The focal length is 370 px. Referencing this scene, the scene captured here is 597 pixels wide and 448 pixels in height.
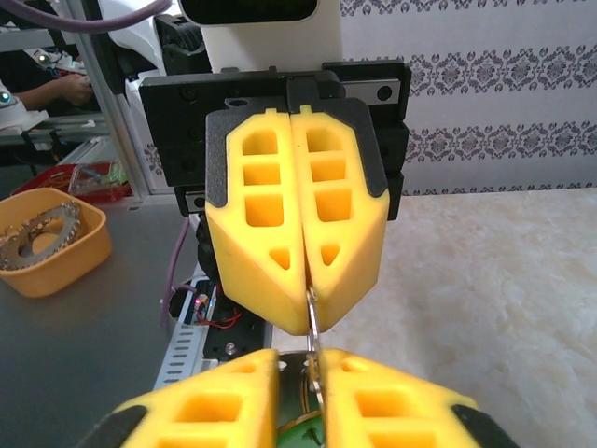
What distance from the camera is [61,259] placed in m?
0.517

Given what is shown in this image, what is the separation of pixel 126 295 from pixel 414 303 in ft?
1.339

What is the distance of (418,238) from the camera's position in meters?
0.597

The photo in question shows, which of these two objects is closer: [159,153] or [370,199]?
[370,199]

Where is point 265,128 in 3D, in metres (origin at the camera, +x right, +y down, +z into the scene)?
(-0.010, -0.030, 0.112)

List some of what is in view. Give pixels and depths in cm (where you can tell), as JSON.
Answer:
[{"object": "orange bowl", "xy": [47, 238], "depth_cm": 64.3}, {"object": "keyring", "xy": [312, 313]}]

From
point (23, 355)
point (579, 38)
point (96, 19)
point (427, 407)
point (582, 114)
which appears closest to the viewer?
point (427, 407)

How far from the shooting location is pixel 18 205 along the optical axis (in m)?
0.653

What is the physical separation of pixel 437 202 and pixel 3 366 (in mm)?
698

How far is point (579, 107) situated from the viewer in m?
0.664

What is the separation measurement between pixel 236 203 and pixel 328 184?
0.026 meters

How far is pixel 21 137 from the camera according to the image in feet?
3.515

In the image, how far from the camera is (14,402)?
408 millimetres

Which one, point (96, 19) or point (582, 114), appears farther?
point (582, 114)

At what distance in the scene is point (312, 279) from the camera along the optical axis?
3.48 inches

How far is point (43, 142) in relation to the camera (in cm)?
107.4

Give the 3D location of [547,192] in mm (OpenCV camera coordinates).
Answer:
(465, -66, 680)

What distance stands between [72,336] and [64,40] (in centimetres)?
56.3
